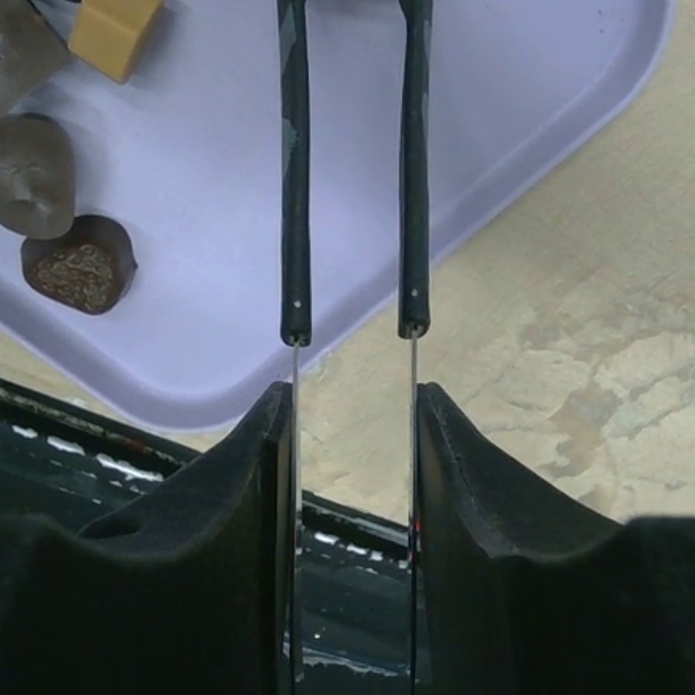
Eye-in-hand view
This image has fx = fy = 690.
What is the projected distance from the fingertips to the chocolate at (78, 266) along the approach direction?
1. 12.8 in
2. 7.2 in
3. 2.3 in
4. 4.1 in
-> 3
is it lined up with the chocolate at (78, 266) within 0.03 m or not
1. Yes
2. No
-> 2
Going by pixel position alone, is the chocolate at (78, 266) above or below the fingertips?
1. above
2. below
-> 1
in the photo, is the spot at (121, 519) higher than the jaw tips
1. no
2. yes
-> 1
